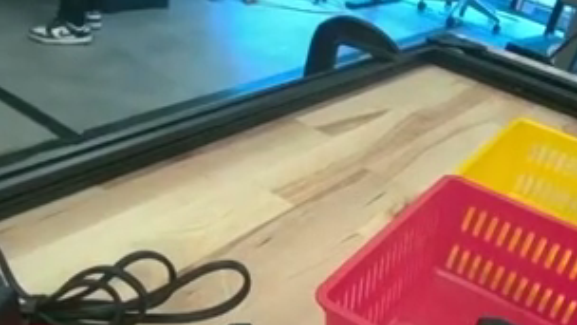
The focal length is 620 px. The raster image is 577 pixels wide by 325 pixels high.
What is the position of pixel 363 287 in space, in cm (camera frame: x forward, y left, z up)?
(27.8, -3.5, -5.8)

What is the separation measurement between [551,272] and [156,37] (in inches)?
135.15

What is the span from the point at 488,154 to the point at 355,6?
4330mm

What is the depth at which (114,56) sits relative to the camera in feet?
10.57

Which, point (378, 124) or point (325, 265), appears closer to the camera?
point (325, 265)

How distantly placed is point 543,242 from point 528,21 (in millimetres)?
4426

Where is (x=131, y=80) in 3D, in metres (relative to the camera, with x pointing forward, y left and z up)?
(2.961, 0.726, 0.371)

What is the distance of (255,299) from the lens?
321 millimetres

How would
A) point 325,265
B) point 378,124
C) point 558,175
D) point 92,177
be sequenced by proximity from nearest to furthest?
point 325,265, point 92,177, point 558,175, point 378,124

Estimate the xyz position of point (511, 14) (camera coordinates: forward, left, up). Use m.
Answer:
(4.373, -1.567, 1.027)

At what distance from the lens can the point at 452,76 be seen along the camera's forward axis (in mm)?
740

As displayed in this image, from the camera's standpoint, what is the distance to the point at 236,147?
0.48 metres

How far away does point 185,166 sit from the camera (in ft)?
1.44

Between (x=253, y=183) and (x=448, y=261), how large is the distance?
14.8cm

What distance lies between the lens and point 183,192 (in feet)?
1.33

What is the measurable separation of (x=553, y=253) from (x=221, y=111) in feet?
0.90

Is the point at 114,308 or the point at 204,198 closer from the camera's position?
the point at 114,308

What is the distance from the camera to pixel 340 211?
0.42 m

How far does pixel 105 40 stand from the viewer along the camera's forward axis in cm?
336.9

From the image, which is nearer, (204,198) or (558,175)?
(204,198)

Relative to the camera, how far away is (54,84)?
280.0 centimetres

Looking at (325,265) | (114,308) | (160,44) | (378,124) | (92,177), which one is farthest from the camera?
(160,44)

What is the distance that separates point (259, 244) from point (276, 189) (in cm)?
7.1
